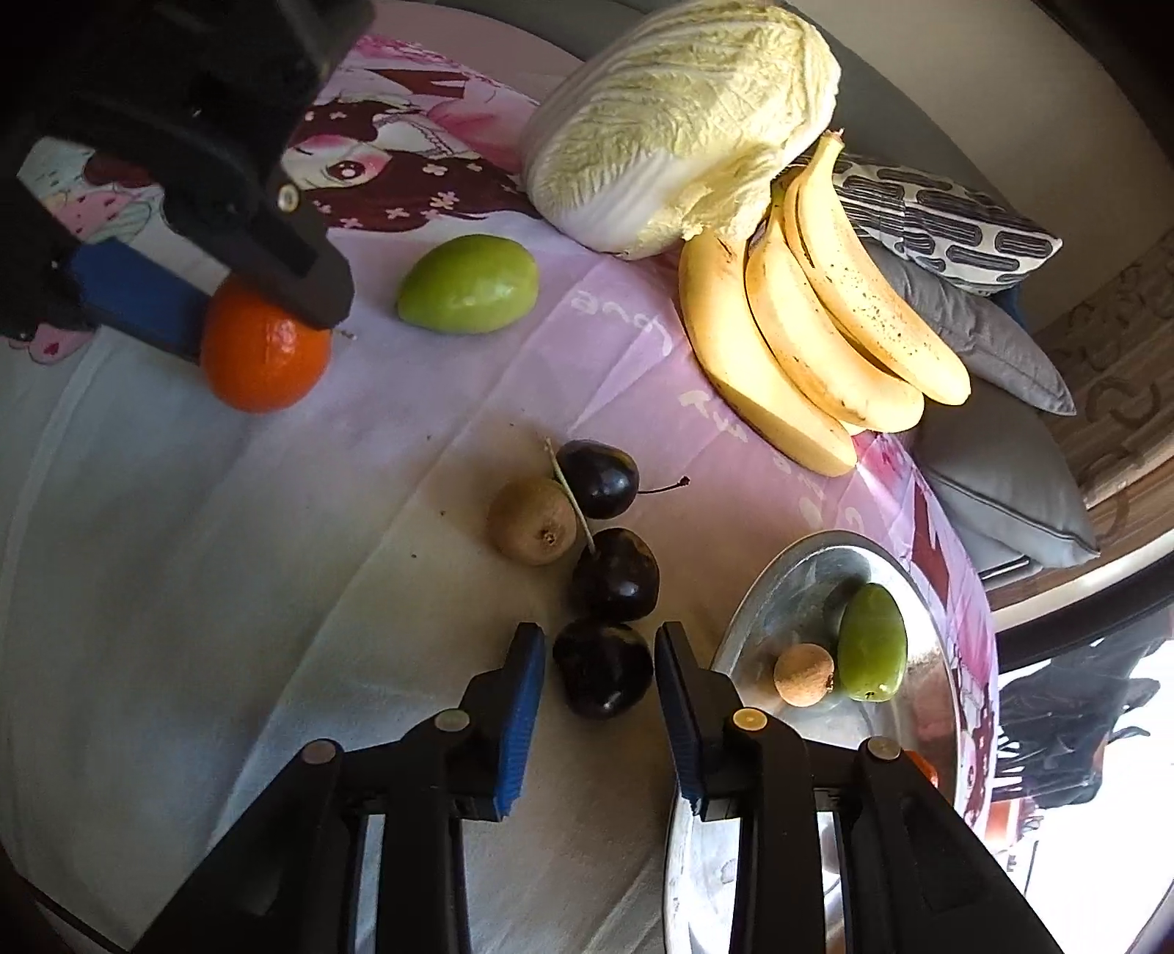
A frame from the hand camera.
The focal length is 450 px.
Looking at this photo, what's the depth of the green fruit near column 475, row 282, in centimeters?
In camera coordinates, the green fruit near column 475, row 282 has a depth of 13.2 cm.
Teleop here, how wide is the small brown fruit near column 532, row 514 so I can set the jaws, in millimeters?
Edge to edge, the small brown fruit near column 532, row 514 spans 25 mm.
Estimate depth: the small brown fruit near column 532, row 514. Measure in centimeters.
The distance from the camera to the small brown fruit near column 532, row 514 is 12.0 cm.
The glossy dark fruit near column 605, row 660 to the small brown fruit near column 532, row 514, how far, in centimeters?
The segment joining the glossy dark fruit near column 605, row 660 and the small brown fruit near column 532, row 514 has a length of 4.3 cm.
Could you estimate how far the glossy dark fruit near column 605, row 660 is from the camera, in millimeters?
From the viewpoint of this photo, the glossy dark fruit near column 605, row 660 is 115 mm away.
